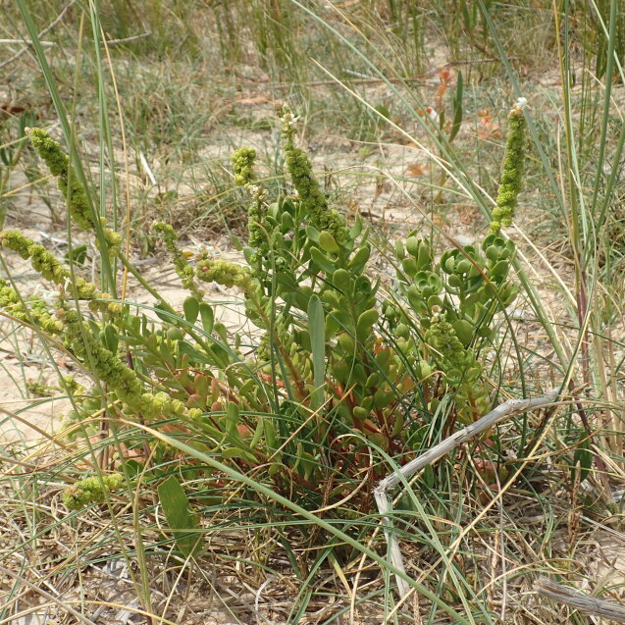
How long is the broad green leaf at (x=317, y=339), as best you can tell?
Best guess, 48 millimeters.

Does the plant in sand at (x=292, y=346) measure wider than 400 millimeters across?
Nope

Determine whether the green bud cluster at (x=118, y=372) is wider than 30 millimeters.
Nope

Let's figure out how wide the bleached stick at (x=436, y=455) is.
My estimate is 7 millimeters.

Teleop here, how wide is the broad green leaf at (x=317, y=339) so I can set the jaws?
It's about 8 millimeters across.

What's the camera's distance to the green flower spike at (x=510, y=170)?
724 millimeters.

